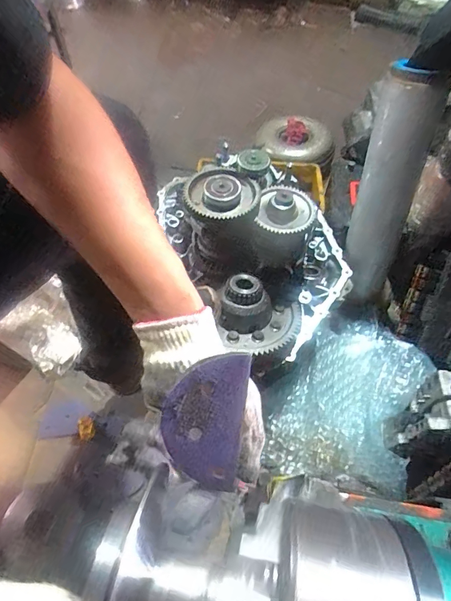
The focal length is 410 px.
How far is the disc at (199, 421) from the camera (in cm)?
30.4
